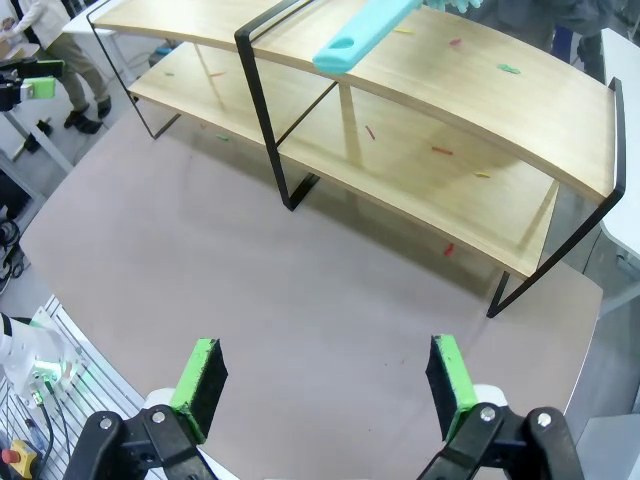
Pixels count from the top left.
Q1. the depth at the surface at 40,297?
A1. Roughly 166.4 centimeters.

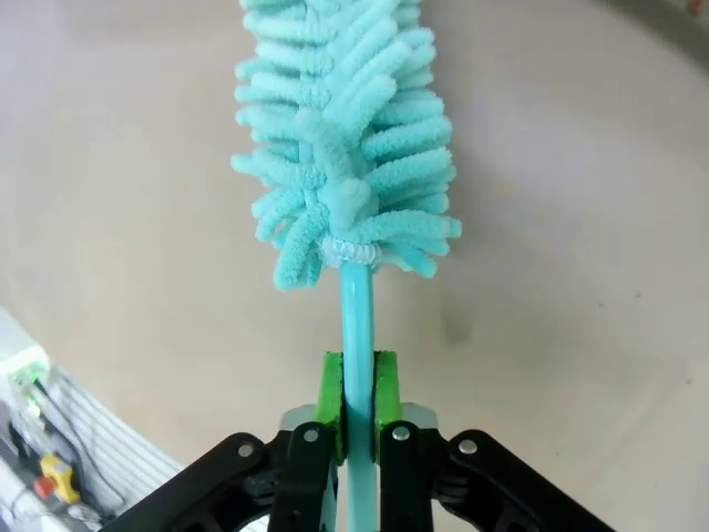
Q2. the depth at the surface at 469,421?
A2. Roughly 24.0 centimeters.

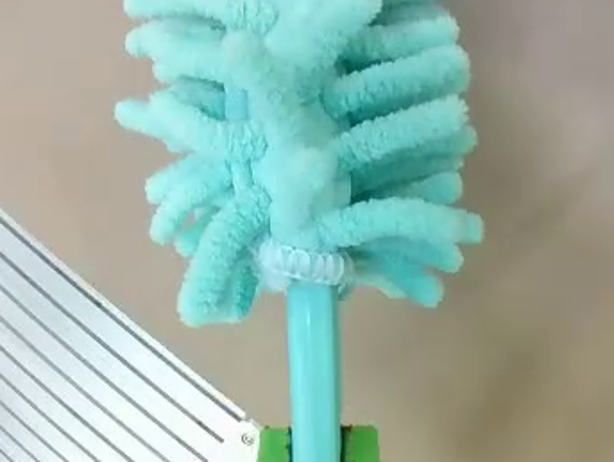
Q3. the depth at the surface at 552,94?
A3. Roughly 28.5 centimeters.

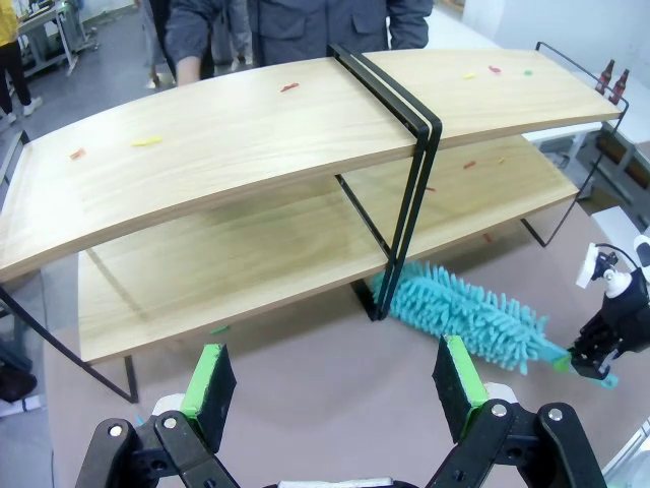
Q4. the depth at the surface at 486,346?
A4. Roughly 47.2 centimeters.

